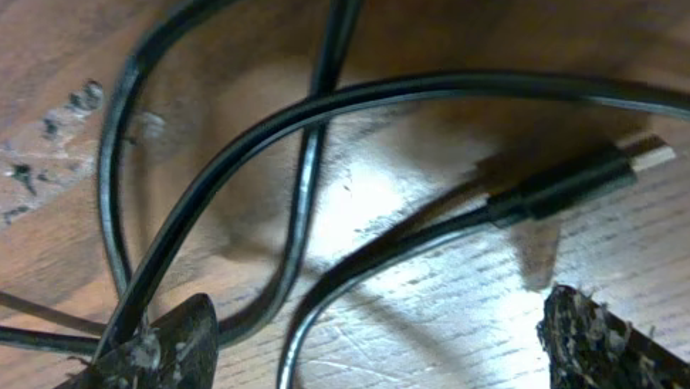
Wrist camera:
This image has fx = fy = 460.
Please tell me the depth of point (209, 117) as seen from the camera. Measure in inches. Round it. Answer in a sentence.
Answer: From where the picture was taken, point (209, 117) is about 4 inches away.
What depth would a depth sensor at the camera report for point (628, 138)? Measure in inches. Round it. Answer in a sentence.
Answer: From the look of it, point (628, 138) is 3 inches from the camera.
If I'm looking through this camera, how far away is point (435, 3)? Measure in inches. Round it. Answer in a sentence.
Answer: Relative to the camera, point (435, 3) sits at a depth of 3 inches.
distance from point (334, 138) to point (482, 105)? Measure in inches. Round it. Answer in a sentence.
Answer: Point (334, 138) and point (482, 105) sit about 1 inch from each other.
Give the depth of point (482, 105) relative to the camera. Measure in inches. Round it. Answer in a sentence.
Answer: The distance between the lens and point (482, 105) is 3 inches.
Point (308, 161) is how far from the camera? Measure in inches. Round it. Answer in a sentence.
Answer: From the viewpoint of this photo, point (308, 161) is 4 inches away.
